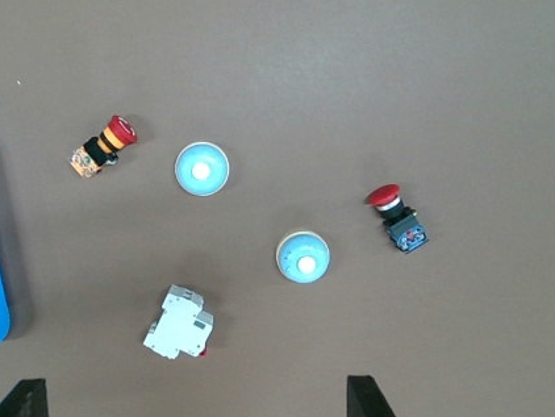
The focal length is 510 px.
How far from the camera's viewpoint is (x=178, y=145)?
597 millimetres

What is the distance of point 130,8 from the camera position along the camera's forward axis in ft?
1.86

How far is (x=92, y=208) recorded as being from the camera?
0.60 meters

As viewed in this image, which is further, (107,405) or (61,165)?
(107,405)

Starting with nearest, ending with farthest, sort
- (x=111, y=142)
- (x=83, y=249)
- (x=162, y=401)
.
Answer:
1. (x=111, y=142)
2. (x=83, y=249)
3. (x=162, y=401)

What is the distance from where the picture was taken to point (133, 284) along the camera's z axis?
62.1 centimetres

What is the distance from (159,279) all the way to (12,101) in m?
0.28

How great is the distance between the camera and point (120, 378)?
63.9 centimetres

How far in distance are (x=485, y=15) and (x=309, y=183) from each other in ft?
0.91

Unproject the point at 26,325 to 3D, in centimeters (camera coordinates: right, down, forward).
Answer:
(-31.8, 14.9, 61.8)

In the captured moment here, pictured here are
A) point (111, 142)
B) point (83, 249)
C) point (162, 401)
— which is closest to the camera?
point (111, 142)

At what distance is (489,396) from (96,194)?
1.839 feet

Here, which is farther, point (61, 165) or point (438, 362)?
point (438, 362)

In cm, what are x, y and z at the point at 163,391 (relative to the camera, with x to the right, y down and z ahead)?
(-14.7, 23.6, 64.7)

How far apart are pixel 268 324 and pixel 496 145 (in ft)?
1.15

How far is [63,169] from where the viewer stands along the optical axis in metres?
0.59

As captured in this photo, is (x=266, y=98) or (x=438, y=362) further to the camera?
(x=438, y=362)

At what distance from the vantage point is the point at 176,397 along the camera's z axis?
25.57 inches

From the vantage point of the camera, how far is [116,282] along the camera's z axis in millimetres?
618

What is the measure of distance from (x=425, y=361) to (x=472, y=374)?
0.06 meters

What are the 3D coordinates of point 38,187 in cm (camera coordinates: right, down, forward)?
(-28.9, -2.5, 59.2)

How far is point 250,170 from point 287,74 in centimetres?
12.0

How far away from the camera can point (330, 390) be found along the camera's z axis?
26.12 inches
